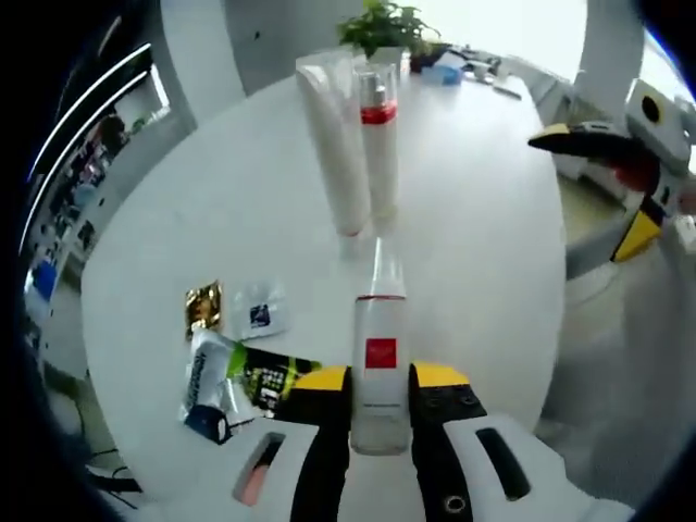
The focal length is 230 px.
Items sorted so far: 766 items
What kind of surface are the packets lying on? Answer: A white tabletop
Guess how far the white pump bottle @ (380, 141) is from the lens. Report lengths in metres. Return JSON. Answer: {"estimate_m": 0.171}
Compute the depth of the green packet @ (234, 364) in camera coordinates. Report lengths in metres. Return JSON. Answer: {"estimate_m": 0.181}
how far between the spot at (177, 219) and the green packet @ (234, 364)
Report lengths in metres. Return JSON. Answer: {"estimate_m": 0.312}
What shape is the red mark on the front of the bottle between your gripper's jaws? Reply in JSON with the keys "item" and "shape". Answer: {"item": "red mark on bottle", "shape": "square"}
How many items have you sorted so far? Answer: 766 items
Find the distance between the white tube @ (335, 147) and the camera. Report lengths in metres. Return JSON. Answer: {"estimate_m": 0.130}
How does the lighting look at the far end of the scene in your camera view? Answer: Very bright, overexposed
